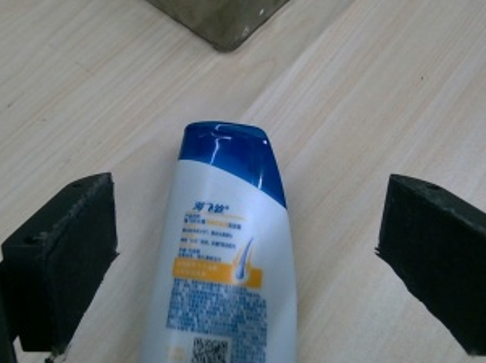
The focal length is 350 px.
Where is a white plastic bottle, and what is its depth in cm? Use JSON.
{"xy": [222, 315], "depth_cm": 12.9}
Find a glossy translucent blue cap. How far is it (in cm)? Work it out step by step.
Location: (222, 144)
Endpoints: (186, 128), (278, 171)
Apparent span = sqrt((278 - 186)^2 + (171 - 128)^2) = 102 px
Physical span: about 4.7 cm
Distance from the camera = focal length * physical span / apparent span = 350 * 4.7 / 102 = 16.1 cm
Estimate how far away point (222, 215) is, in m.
0.14
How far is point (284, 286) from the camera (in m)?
0.14
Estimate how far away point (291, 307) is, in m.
0.14
